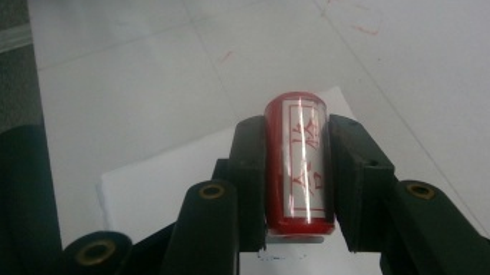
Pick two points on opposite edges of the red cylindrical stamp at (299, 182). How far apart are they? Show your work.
Physical size ≈ 4.6 cm
Edges: (298, 92), (300, 235)
Apparent size = √((300 - 298)² + (235 - 92)²) = 143 px
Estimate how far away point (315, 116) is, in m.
0.101
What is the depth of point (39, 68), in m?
0.203
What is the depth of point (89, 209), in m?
0.161
